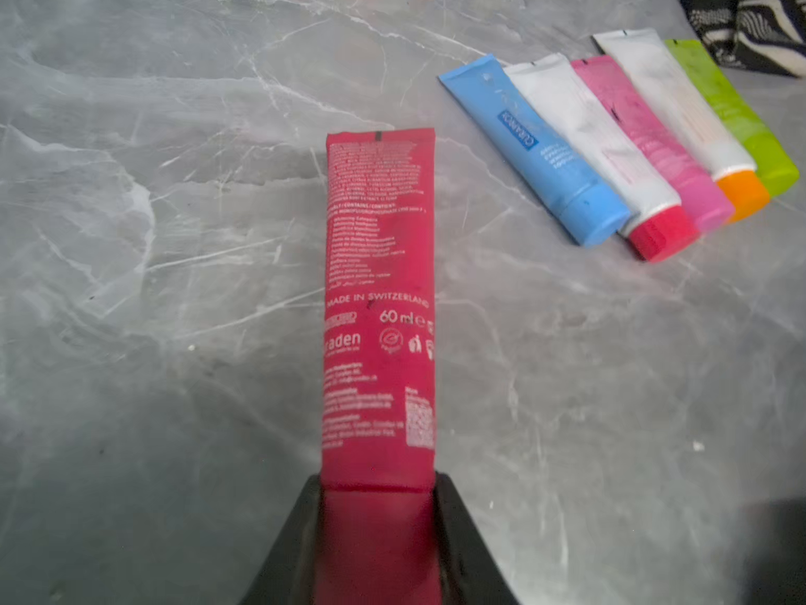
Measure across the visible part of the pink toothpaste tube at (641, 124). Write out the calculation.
Physical size ≈ 14.8 cm
Endpoints: (588, 57), (722, 225)
Size in pixels = √((722 − 588)² + (225 − 57)²) = 215 px
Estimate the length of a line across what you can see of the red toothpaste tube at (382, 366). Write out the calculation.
Physical size ≈ 3.0 cm
Endpoints: (324, 366), (434, 366)
Size in pixels = 434 − 324 = 110 px
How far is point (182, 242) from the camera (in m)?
0.186
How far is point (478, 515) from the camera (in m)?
0.155
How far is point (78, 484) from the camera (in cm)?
14.4
